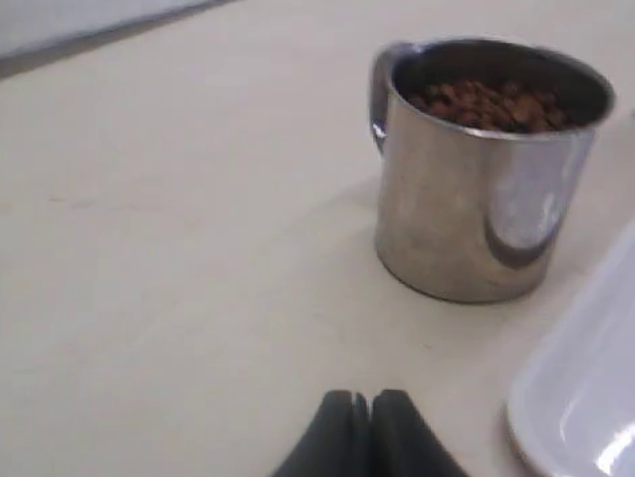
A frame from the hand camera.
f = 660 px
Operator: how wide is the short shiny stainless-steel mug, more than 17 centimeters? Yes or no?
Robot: No.
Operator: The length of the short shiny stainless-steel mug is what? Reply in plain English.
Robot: End to end, the short shiny stainless-steel mug spans about 10.7 centimeters.
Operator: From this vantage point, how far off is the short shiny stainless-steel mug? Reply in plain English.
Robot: The estimated depth of the short shiny stainless-steel mug from the camera is 22.9 centimeters.
